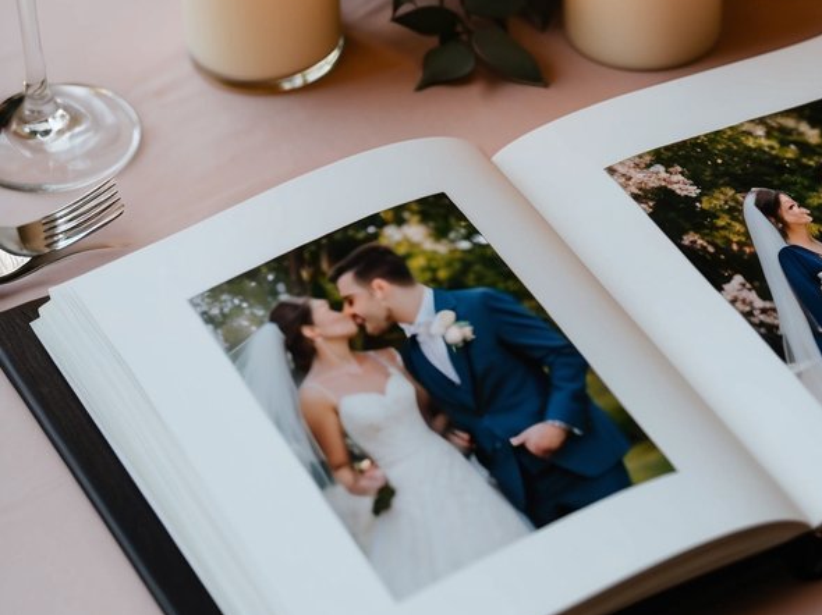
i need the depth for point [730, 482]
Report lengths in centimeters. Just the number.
105.5
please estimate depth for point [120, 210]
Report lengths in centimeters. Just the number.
120.9
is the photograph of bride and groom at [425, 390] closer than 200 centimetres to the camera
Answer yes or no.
Yes.
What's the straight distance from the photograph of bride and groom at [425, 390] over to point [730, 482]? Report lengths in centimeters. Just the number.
12.1
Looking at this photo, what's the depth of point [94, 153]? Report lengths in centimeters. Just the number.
124.6
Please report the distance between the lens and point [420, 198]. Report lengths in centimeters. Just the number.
116.9
